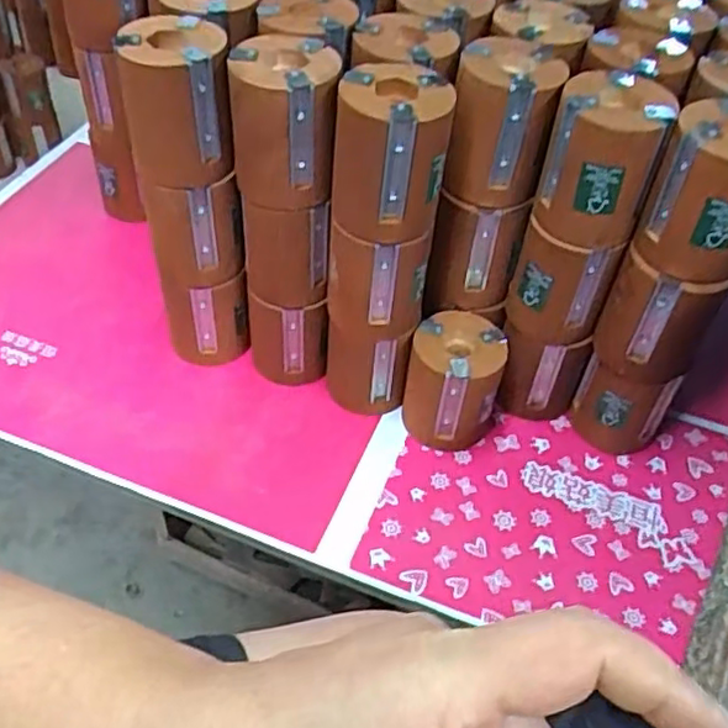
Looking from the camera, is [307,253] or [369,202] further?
[307,253]

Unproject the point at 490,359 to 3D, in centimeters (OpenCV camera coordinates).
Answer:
(10.7, -0.4, 65.8)

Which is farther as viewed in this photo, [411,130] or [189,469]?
[189,469]

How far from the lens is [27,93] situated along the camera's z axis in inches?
56.00

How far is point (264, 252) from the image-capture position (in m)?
0.653

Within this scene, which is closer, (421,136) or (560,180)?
(421,136)

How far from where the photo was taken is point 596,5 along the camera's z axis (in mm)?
671

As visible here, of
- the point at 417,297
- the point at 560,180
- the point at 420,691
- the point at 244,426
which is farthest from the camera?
the point at 244,426

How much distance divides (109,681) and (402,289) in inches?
18.21

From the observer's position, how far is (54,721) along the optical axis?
7.01 inches

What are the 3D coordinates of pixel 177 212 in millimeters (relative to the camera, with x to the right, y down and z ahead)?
(-151, -122, 629)

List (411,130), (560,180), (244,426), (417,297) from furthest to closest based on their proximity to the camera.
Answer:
(244,426)
(417,297)
(560,180)
(411,130)

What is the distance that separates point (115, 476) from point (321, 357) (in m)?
0.211

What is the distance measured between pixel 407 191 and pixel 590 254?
154 mm

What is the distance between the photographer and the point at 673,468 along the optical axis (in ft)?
2.322

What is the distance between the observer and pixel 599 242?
1.940ft

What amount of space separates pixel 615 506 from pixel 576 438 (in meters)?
0.072

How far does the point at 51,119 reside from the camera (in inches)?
58.47

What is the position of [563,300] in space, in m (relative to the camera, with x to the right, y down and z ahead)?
(0.162, -0.052, 0.634)

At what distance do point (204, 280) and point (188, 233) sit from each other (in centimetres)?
4.9

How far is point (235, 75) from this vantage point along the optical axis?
1.777ft

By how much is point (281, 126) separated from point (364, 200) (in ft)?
0.259

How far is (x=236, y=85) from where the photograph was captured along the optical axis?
0.544 metres
